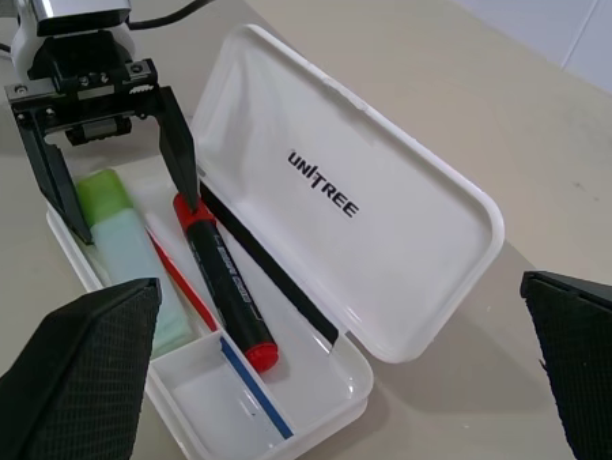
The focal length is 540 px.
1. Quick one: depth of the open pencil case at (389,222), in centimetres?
25.6 centimetres
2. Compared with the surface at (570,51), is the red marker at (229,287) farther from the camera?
no
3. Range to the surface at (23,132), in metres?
0.274 metres
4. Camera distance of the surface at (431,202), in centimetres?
24.2 centimetres
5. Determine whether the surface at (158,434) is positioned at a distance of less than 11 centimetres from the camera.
no
